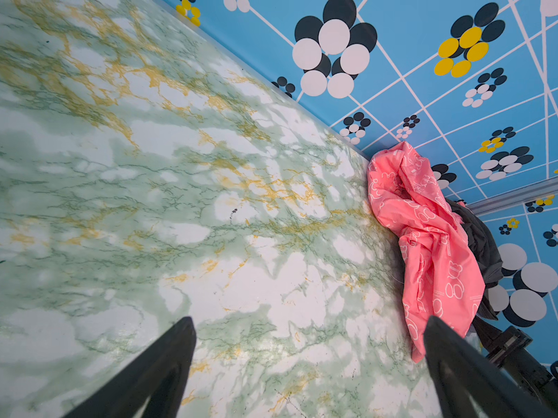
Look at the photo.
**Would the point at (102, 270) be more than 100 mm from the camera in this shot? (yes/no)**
yes

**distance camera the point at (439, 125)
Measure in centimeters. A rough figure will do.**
roughly 51 cm

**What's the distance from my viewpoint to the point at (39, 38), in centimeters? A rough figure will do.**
roughly 26 cm

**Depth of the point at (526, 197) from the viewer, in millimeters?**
roughly 637 mm

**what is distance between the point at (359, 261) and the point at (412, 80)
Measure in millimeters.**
roughly 357 mm

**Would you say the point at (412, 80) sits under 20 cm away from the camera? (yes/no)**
no

